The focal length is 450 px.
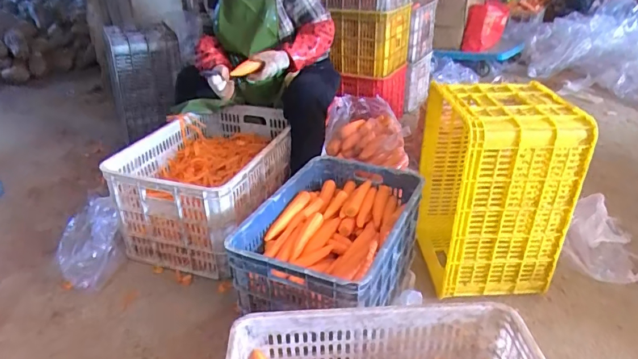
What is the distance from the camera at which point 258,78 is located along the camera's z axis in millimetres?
1558

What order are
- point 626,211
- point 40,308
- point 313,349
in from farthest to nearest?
point 626,211 → point 40,308 → point 313,349

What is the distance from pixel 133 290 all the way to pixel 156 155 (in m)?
0.453

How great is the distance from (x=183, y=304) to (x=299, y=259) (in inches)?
16.20

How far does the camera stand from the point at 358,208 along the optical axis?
4.049ft

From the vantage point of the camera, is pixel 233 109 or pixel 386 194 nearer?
pixel 386 194

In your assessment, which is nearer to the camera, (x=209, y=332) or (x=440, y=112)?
(x=209, y=332)

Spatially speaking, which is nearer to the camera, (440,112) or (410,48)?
(440,112)

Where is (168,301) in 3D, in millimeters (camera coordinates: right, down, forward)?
(-436, 354, 1295)

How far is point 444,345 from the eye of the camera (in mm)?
885

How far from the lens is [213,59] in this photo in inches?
63.80

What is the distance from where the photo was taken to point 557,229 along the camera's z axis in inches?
45.58

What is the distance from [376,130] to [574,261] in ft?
2.480

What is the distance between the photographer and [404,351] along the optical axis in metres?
0.896

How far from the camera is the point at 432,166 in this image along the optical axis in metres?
1.418

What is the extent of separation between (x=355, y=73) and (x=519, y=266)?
1157mm

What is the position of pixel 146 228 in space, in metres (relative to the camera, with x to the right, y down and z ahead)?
(-0.497, 0.140, 1.291)

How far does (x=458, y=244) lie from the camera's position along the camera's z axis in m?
1.154

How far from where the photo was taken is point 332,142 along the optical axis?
1606 millimetres

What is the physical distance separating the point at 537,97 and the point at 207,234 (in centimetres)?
96.9

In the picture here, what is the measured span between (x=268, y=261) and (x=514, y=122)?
638 millimetres

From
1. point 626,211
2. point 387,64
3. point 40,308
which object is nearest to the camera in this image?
point 40,308

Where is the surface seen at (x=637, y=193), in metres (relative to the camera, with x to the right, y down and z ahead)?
(1.241, 0.054, 1.745)
